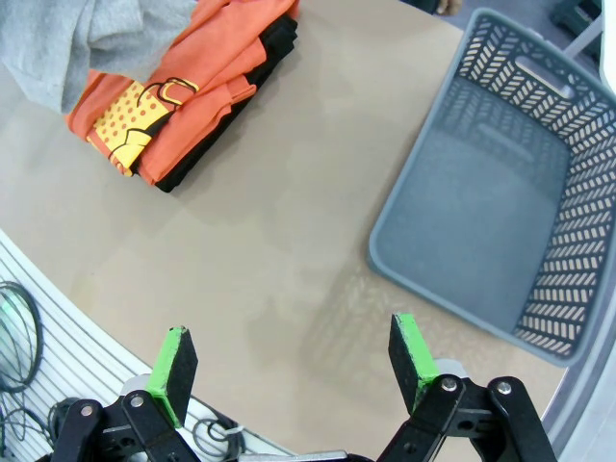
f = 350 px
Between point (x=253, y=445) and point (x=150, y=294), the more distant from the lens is point (x=253, y=445).
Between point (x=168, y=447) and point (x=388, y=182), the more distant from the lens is point (x=388, y=182).
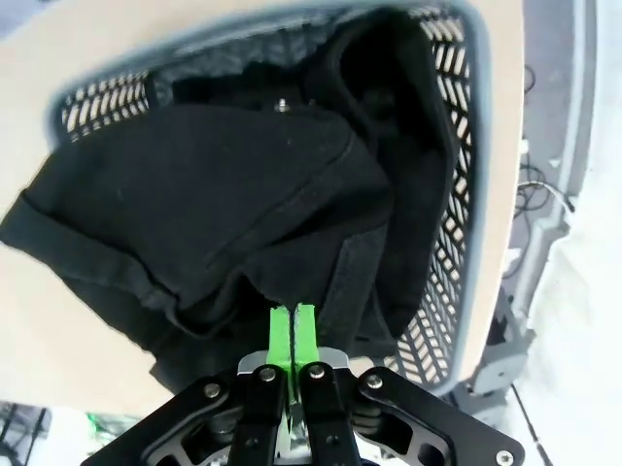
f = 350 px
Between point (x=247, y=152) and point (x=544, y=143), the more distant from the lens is point (x=544, y=143).
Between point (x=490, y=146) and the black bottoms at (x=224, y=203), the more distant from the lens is point (x=490, y=146).
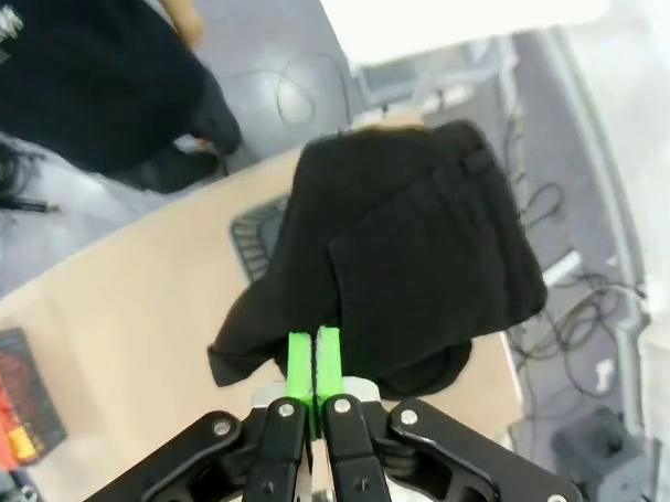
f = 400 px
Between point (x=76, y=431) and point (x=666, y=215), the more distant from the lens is point (x=666, y=215).
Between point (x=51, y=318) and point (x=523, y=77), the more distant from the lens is point (x=523, y=77).
